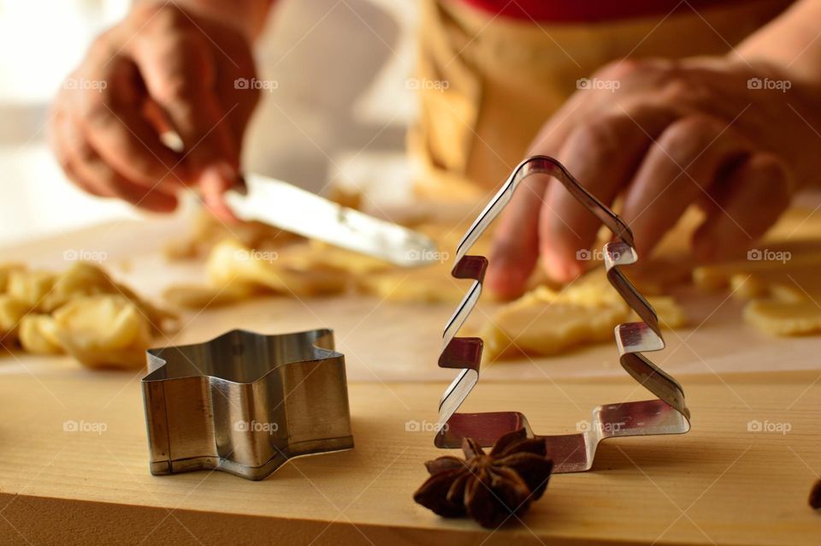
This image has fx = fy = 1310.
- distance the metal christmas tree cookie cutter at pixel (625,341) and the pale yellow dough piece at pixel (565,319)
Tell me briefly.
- Estimated: 3.0 inches.
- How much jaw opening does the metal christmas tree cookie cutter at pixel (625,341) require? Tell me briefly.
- It's about 2.6 inches across.
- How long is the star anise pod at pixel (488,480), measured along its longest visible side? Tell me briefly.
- Somewhere around 1.2 inches.
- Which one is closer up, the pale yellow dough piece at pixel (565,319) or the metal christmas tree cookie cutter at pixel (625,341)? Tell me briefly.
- The closer one is the metal christmas tree cookie cutter.
